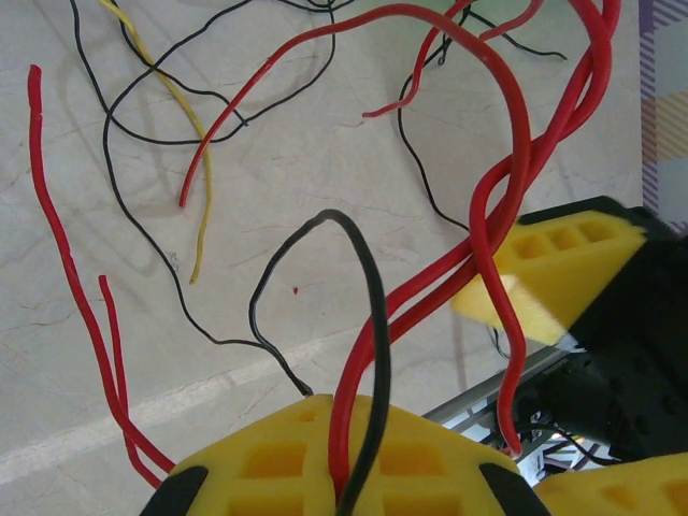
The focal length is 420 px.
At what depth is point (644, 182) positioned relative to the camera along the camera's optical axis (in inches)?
24.08

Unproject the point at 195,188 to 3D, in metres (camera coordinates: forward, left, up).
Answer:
(0.237, 0.080, 0.040)

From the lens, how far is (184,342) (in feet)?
0.79

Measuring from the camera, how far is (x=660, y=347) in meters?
0.15

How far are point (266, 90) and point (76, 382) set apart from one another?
0.631 ft

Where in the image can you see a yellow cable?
(209,200)

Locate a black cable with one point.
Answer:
[378, 323]

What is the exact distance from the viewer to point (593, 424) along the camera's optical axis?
393 mm

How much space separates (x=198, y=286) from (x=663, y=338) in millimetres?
217

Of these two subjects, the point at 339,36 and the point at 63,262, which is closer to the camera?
the point at 63,262

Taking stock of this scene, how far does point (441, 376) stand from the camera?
35.8 centimetres

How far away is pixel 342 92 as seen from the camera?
286 millimetres

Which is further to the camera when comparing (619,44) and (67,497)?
(619,44)

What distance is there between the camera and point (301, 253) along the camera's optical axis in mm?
277

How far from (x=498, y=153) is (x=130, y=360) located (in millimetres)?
335

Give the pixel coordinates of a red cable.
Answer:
[524,140]

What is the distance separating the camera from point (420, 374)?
344 millimetres

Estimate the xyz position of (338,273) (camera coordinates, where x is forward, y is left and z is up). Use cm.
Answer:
(29.4, 0.0, -1.0)

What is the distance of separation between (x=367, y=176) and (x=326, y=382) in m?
0.15

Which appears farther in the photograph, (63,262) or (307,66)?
(307,66)
